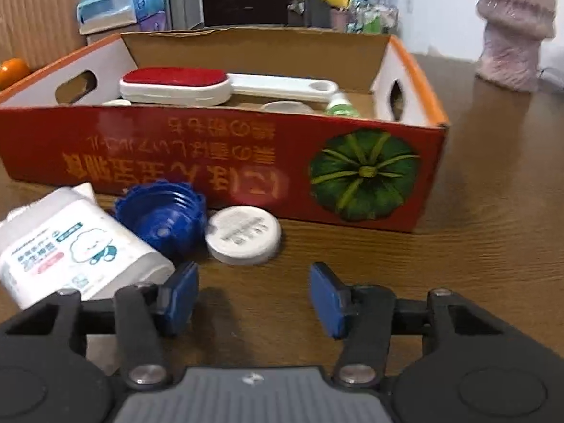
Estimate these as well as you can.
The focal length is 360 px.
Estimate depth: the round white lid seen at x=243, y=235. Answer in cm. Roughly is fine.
19
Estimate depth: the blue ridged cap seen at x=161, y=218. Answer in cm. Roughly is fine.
18
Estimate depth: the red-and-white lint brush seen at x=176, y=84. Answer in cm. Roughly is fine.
34
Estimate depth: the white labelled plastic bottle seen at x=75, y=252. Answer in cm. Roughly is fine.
13
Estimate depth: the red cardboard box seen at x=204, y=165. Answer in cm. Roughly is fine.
20
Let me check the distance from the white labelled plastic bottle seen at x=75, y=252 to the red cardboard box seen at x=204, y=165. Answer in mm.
89
